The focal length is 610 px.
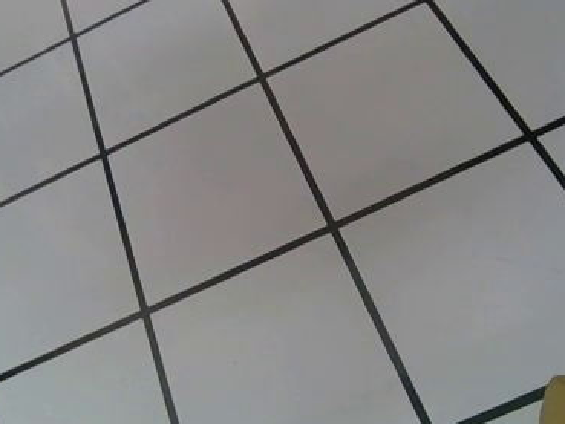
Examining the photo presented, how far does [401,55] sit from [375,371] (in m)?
0.162

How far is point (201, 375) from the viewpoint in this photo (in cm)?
27.3

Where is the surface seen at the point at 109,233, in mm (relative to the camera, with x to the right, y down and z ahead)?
(-91, 11, 315)

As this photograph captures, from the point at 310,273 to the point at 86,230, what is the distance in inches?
4.93

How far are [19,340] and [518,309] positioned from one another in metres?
0.236

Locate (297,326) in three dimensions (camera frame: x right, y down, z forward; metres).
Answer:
(0.007, 0.051, 0.271)

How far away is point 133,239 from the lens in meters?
0.310

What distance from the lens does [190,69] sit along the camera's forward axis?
0.348 meters

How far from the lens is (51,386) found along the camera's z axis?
0.944ft

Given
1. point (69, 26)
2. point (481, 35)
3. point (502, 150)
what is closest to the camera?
point (502, 150)

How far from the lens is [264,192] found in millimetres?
303

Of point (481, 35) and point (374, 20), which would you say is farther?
point (374, 20)

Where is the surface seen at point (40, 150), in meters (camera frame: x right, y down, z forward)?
(-0.144, -0.036, 0.351)

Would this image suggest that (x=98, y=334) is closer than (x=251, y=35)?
Yes

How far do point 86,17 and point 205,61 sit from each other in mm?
103

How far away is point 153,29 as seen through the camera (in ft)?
1.208

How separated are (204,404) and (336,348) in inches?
2.48

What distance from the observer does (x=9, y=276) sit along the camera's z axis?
1.049ft

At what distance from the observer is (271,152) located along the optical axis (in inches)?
12.28

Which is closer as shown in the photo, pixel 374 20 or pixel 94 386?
pixel 94 386

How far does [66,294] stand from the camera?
12.06 inches

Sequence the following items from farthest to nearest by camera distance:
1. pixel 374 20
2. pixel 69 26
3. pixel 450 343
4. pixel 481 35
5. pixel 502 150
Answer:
pixel 69 26 > pixel 374 20 > pixel 481 35 > pixel 502 150 > pixel 450 343

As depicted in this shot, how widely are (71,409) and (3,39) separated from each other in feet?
0.852
